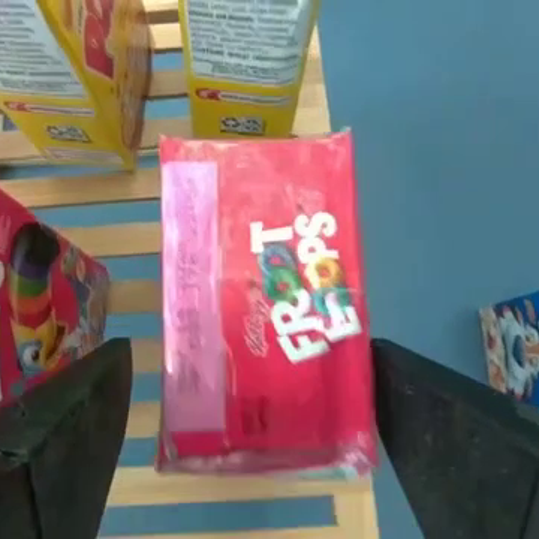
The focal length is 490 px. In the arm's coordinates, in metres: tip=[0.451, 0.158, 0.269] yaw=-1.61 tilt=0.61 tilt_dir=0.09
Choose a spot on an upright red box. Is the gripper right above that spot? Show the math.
Upright red box: at (270, 316)
Where the gripper would land: (251, 358)
Offset right in the picture: about 0.004 m
Offset up in the picture: about 0.007 m
Picture right, in the arm's axes = (cos(yaw), sin(yaw)) = (cos(-1.61), sin(-1.61)) = (-0.039, -0.999)
Picture up, in the arm's axes = (-sin(yaw), cos(yaw)) = (0.999, -0.039)
Move = offset right * picture right + offset up * picture up = 0.004 * (-0.039, -0.999) + 0.007 * (0.999, -0.039) = (0.007, -0.004) m
Target = tip + move = (0.451, 0.158) + (0.007, -0.004) = (0.458, 0.154) m
Length of the move = sqrt(0.007^2 + (-0.004)^2) = 0.008 m
Lined up (within 0.02 m)? 0.008 < 0.02, so yes
